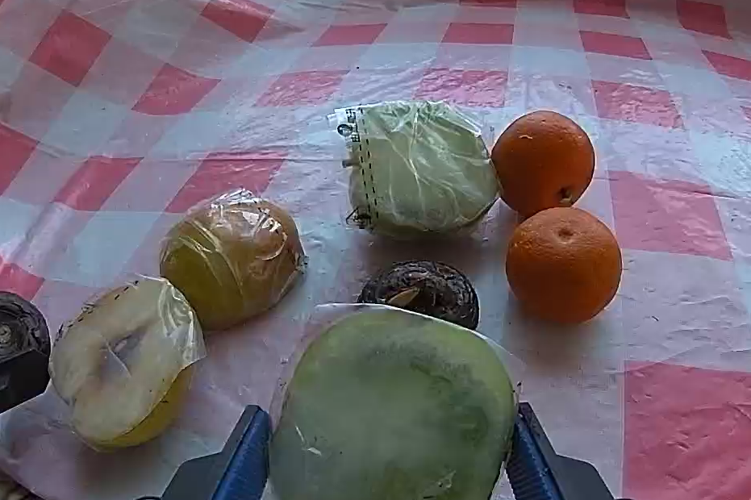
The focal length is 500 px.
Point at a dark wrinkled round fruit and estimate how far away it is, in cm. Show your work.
Position in the image: (427, 287)
Opposite edges: (375, 276), (478, 301)
Size in pixels = sqrt((478 - 375)^2 + (301 - 276)^2) = 106 px
True size: about 3.6 cm
Depth = focal length * true size / size in pixels = 500 * 3.6 / 106 = 17.0 cm
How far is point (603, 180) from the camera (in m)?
0.222
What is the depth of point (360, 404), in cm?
11.2
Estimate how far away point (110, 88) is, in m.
0.337
